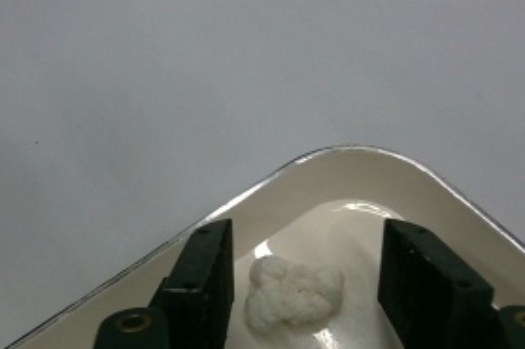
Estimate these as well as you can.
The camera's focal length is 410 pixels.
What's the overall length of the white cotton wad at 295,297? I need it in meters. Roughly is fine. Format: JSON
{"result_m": 0.02}
